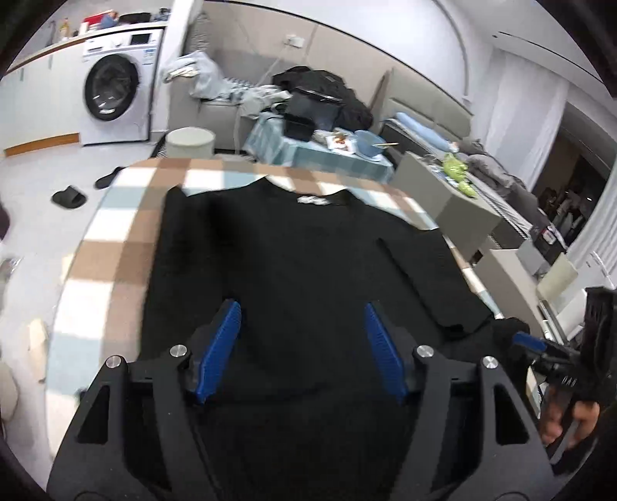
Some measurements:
The camera sees pixel (428,82) at a depth of 2.2m.
Straight-line distance, pixel (428,82) to pixel (350,81): 1.1m.
The distance of pixel (263,435) from pixel (385,77) is about 2.9m.
Of the two, pixel (370,122) and pixel (350,81), the one nearest the camera is pixel (370,122).
